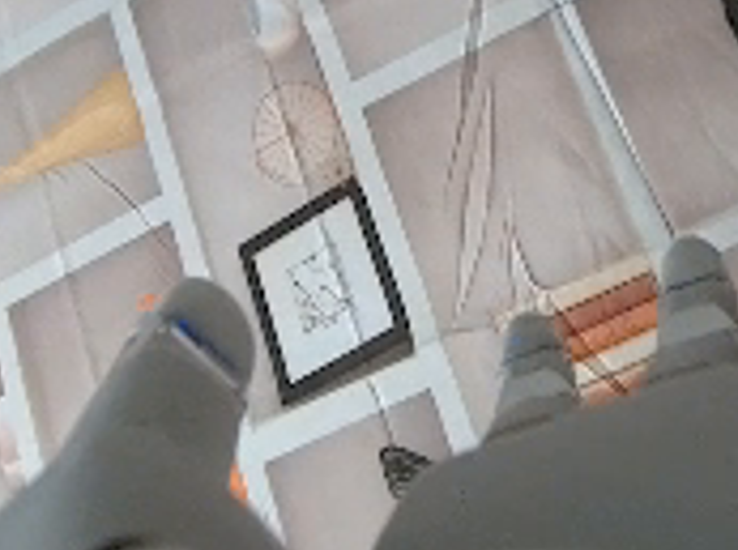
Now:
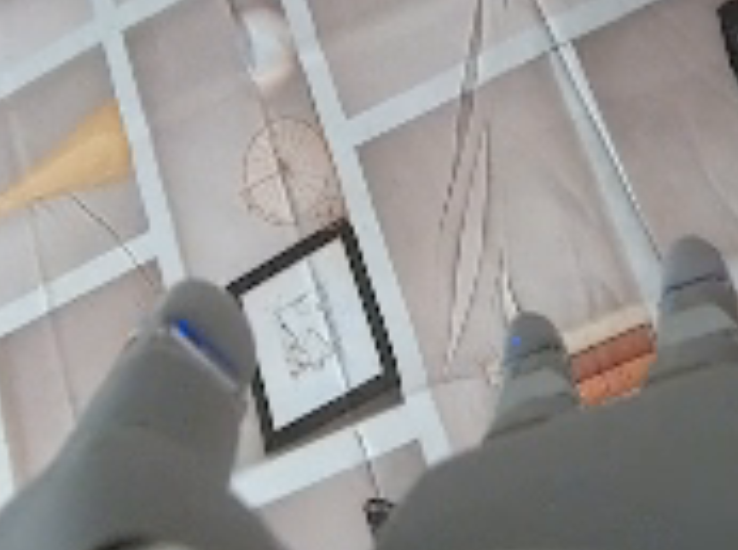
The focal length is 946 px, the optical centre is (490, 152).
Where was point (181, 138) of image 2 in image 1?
[189, 103]
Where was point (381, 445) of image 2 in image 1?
[395, 395]
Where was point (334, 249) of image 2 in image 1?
[344, 207]
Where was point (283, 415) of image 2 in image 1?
[299, 369]
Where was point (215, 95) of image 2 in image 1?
[222, 61]
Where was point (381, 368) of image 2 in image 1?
[393, 322]
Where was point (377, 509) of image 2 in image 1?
[394, 458]
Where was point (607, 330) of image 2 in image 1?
[613, 279]
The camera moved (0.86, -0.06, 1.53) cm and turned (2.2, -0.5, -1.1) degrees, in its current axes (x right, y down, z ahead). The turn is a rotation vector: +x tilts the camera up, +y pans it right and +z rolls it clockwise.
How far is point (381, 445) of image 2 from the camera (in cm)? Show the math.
Same point in image 1: (395, 395)
Lens distortion: small, but non-square pixels can throw off triangulation
Estimated depth ≈ 56.3 cm
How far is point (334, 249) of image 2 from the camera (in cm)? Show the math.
Same point in image 1: (344, 207)
Lens distortion: small, but non-square pixels can throw off triangulation
Estimated depth ≈ 59.7 cm
